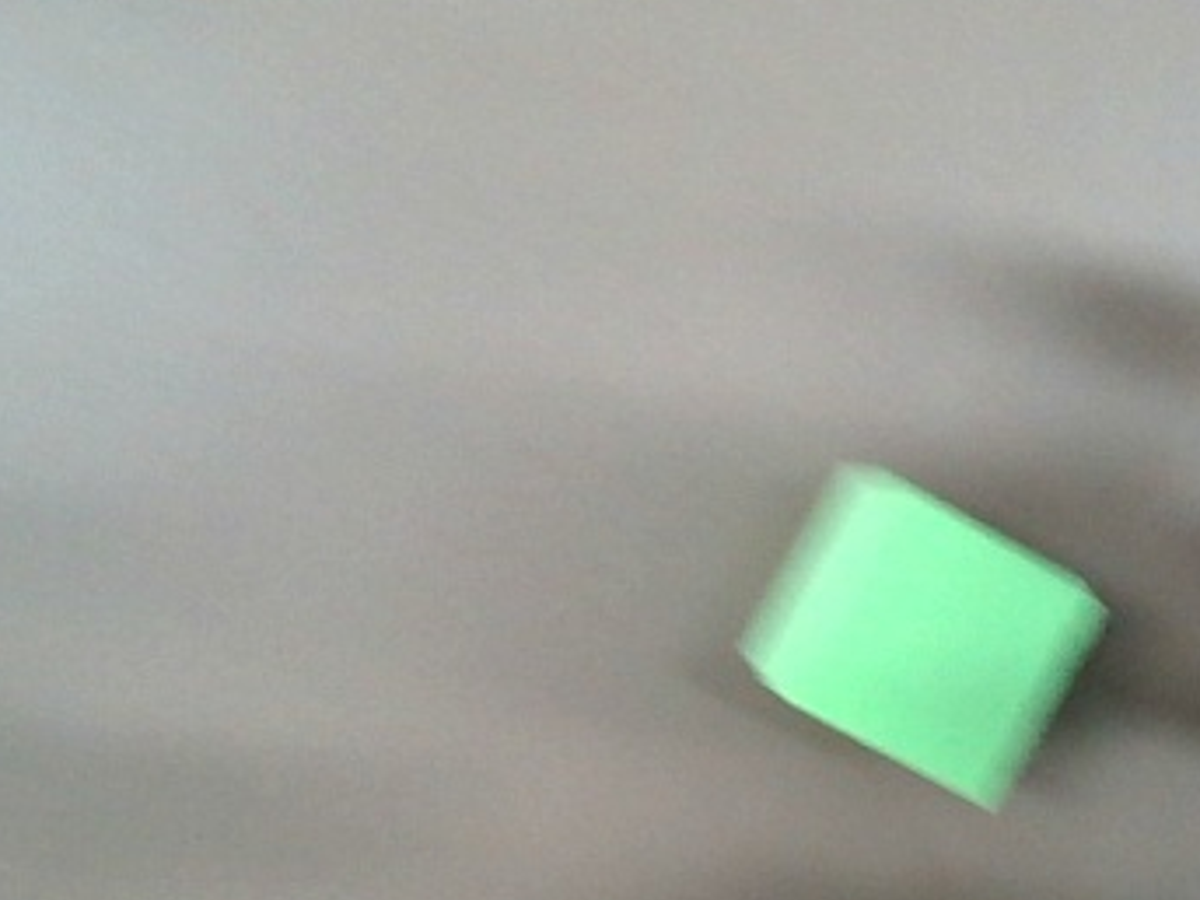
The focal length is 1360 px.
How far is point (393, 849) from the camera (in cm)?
38.8
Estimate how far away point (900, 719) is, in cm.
32.8
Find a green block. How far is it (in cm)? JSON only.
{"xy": [914, 632], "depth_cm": 32.4}
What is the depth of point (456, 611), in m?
0.383
